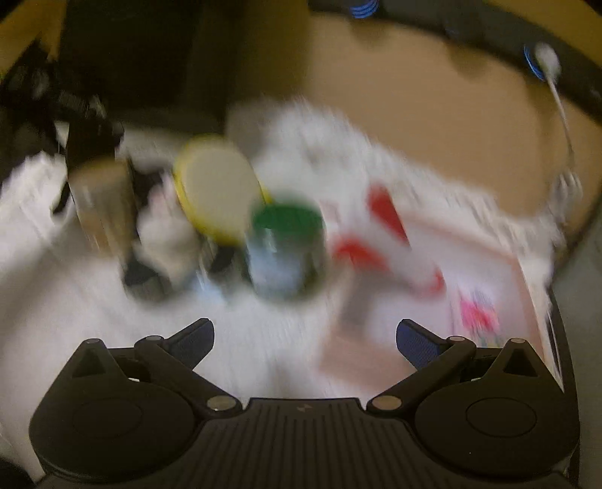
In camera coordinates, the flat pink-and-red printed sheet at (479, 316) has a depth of 0.26 meters.
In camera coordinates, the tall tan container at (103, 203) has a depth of 0.24 meters.
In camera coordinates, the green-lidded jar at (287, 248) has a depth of 0.22 meters.
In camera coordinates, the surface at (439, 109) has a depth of 0.34 meters.
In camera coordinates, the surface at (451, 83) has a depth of 0.31 meters.
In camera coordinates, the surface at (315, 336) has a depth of 0.22 meters.
